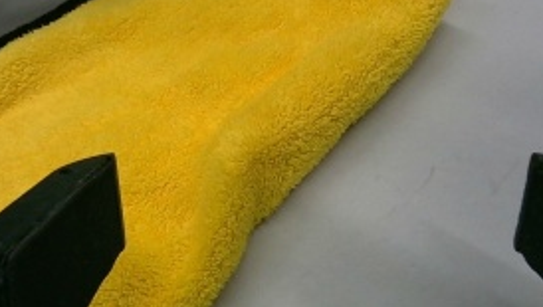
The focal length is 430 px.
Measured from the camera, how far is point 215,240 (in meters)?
0.125

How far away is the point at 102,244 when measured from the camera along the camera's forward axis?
0.274ft

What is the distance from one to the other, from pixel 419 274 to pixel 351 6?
0.100 metres

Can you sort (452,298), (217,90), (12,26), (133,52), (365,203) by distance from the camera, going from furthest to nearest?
1. (12,26)
2. (133,52)
3. (217,90)
4. (365,203)
5. (452,298)

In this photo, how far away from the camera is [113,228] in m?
0.088

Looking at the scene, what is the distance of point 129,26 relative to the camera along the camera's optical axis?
189 mm

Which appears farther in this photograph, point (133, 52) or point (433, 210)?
point (133, 52)

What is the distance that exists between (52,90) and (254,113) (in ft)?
0.317

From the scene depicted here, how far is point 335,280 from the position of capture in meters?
0.125

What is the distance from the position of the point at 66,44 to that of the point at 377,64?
134 mm

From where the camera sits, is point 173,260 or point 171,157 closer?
point 173,260

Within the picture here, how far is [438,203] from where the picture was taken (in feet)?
0.430

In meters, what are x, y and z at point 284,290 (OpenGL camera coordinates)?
(0.004, -0.040, -0.127)

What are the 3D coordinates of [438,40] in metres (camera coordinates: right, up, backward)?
(0.066, 0.045, -0.167)

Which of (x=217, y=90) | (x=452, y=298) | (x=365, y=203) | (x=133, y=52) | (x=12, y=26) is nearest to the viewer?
(x=452, y=298)

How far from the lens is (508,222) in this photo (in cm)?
12.3

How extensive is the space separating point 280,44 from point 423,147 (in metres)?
0.065

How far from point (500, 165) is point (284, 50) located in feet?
0.275

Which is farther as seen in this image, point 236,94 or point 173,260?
point 236,94

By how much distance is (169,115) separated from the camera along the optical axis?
0.517 feet

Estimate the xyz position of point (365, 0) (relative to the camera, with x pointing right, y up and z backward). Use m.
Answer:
(0.036, 0.058, -0.162)

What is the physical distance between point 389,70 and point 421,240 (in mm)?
57

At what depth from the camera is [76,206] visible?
0.247 feet
